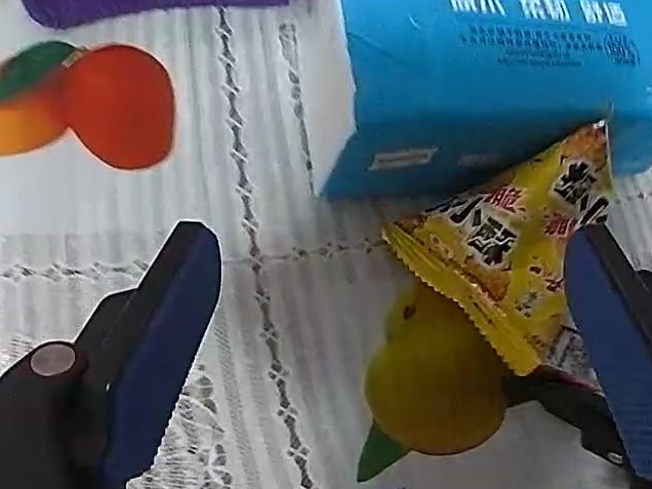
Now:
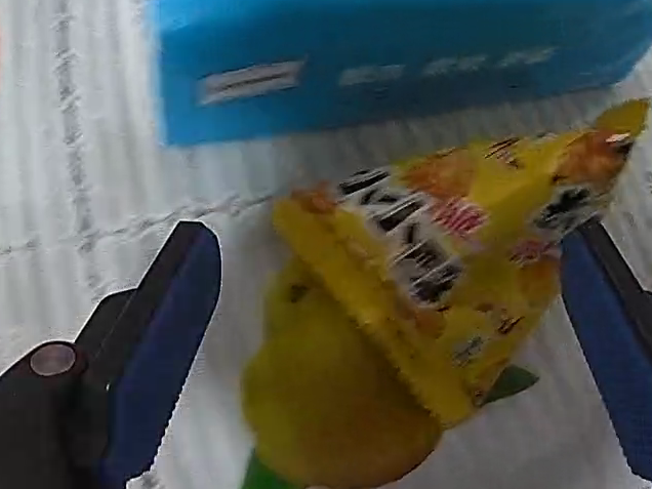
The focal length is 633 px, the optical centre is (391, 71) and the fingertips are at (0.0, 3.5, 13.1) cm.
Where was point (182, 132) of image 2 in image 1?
[334, 187]
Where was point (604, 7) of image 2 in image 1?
[642, 124]
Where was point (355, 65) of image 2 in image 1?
[469, 152]
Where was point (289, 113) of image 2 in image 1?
[416, 180]
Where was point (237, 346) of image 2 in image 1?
[364, 347]
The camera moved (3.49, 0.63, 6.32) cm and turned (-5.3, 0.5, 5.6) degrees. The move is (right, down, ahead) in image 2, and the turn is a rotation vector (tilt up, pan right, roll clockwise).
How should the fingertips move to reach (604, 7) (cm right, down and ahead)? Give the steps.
Match in image 1: (642, 124)
Lens distortion: too large to triangulate
Depth by eye: about 15.9 cm
Right of the camera: about 5.6 cm
Down from the camera: about -1.7 cm
From the fingertips = (right, down, depth) - fingertips = (5.6, -1.7, 15.9) - (0.0, 3.5, 13.1) = (5.6, -5.2, 2.8) cm
Between the fingers? no
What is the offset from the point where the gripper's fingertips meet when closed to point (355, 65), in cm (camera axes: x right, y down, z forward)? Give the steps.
Match in image 1: (469, 152)
Lens distortion: small
With the camera's turn undone = (469, 152) rotated by (5.3, -0.5, -5.6) degrees = (468, 85)
Disparity in x = 468 - 355 = 113 px
Pixels from centre = 468 - 391 = 77 px
Depth = (focal length * move right - pixels from centre * move ahead) / disparity = (633 * 3.49 - 77 * 6.32) / 113 = (2209.17 - 486.64) / 113 = 1722.53 / 113 = 15.2 cm
Right of the camera = (x - centre x) * depth / focal length = (355 - 391) * 15.2 / 633 = -0.9 cm
Down from the camera = (y - centre y) * depth / focal length = (65 - 71) * 15.2 / 633 = -0.1 cm
From the fingertips = (right, down, depth) - fingertips = (-0.9, -0.1, 15.2) - (0.0, 3.5, 13.1) = (-0.9, -3.6, 2.1) cm
Between the fingers? no
